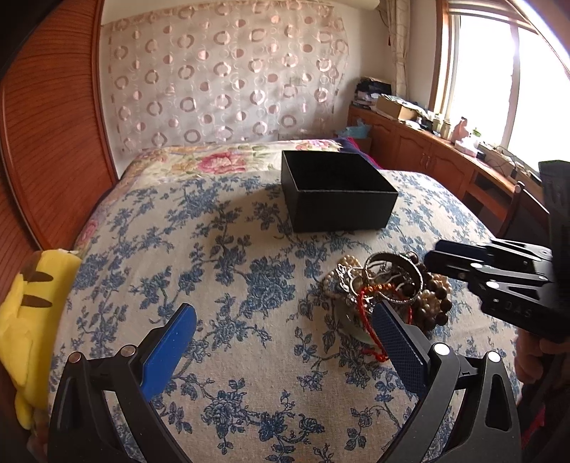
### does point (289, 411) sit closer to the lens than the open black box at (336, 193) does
Yep

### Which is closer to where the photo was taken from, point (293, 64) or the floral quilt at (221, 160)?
floral quilt at (221, 160)

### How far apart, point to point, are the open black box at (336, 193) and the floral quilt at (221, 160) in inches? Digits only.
41.6

